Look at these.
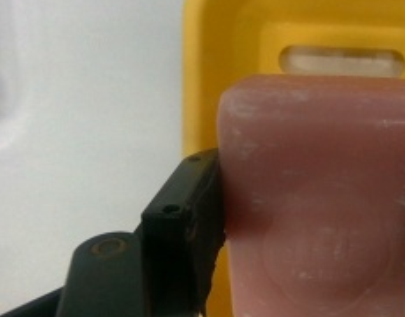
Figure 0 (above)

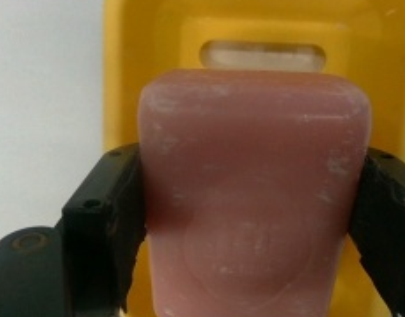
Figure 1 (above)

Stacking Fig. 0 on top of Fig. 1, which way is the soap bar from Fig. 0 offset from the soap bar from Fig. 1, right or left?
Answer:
Right.
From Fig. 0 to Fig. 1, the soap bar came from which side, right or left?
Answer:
Right.
